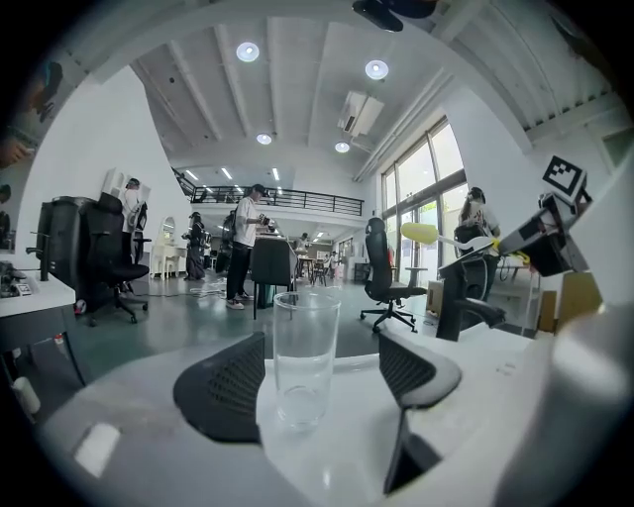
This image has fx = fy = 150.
Q: Depth to the spot at pixel (231, 322), please. [m]
A: 1.25
Q: Tell me if the spot at pixel (330, 294) is farther away than the spot at pixel (371, 156). Reply YES or NO.
A: NO
Q: From the camera's point of view, which is nearer: the spot at pixel (454, 183) or the spot at pixel (442, 193)?
A: spot at pixel (454, 183)
Q: Along the optical axis, what's the offset from the spot at pixel (361, 319) to the spot at pixel (320, 205) (m)?
A: 4.36
